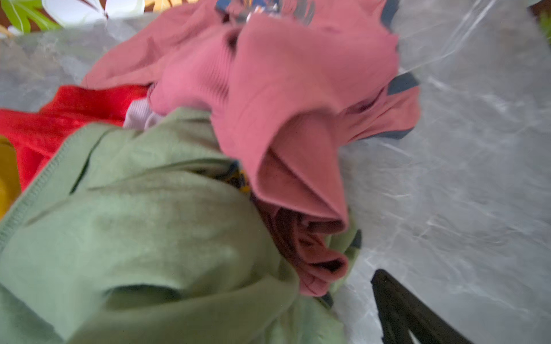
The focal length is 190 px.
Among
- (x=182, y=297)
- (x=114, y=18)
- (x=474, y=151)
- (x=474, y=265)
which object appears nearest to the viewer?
(x=182, y=297)

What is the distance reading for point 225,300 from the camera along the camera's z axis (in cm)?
6.3

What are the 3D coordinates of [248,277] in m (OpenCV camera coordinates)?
(-0.010, 0.038, 0.074)

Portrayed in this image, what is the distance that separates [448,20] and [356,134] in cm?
21.7

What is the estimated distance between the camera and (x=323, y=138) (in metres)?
0.098

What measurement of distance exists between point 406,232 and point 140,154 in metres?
0.222

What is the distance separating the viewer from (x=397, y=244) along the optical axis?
184mm

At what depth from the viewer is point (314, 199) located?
0.088m

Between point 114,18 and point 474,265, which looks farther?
point 114,18

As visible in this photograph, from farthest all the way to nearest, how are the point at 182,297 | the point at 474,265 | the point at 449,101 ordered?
1. the point at 449,101
2. the point at 474,265
3. the point at 182,297

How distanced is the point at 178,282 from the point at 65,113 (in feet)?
0.713

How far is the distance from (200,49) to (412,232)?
22.4 cm

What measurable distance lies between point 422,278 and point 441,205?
0.223 feet

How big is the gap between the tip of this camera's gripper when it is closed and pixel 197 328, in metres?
0.043

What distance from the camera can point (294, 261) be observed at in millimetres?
144

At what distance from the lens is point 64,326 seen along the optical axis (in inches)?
3.33

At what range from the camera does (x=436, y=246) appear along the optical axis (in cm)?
17.8

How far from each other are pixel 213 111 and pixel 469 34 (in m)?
0.342

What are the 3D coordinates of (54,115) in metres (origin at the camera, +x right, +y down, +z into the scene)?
(-0.200, -0.047, 0.175)

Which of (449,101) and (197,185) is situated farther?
(449,101)

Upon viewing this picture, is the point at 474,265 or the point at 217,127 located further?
the point at 474,265

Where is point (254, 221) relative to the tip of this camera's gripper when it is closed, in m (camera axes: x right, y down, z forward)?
(-0.009, -0.027, 0.000)

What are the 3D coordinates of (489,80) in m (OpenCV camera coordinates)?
(0.246, -0.098, 0.222)

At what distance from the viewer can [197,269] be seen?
6.6 cm

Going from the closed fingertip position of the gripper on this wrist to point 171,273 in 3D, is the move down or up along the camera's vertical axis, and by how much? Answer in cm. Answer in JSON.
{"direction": "up", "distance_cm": 1.9}

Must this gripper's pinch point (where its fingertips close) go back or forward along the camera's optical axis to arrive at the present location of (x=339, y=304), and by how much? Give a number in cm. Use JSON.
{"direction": "forward", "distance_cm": 8.1}

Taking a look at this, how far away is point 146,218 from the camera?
7.3 cm
